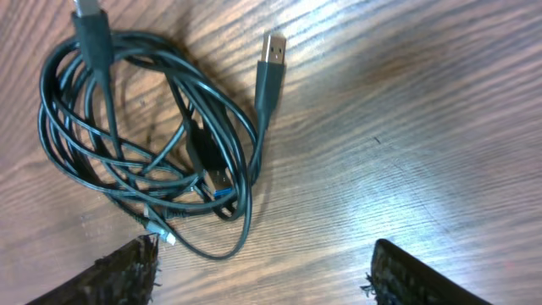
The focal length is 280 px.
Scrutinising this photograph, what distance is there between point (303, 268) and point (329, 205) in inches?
2.46

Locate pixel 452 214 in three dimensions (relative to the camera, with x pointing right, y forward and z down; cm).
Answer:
(10.4, 15.4, 3.6)

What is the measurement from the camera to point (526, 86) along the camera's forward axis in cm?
12.1

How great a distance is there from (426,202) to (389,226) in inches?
1.07

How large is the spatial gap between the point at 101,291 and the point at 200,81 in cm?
10.7

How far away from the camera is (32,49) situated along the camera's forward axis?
20.5cm

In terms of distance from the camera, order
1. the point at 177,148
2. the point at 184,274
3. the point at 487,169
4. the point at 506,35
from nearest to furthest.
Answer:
the point at 506,35, the point at 487,169, the point at 177,148, the point at 184,274

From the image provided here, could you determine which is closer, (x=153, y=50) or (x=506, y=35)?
(x=506, y=35)

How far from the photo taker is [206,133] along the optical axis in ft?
0.54

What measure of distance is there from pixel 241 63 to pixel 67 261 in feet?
1.08

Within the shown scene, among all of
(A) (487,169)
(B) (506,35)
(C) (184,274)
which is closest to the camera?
(B) (506,35)

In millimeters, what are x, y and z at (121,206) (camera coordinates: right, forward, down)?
(-127, 237, 48)

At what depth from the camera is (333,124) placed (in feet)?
0.51

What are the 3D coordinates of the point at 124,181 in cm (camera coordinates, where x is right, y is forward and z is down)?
(-9.9, 18.9, 2.1)

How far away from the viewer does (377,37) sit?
0.433 ft

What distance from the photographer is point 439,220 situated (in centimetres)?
15.8

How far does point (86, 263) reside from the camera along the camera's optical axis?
307 millimetres

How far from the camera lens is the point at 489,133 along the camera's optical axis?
0.13m

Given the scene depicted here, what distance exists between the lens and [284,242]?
202 millimetres

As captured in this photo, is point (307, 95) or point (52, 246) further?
point (52, 246)

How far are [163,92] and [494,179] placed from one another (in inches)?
7.86

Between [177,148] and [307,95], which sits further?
[177,148]

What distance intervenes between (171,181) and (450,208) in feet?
0.56
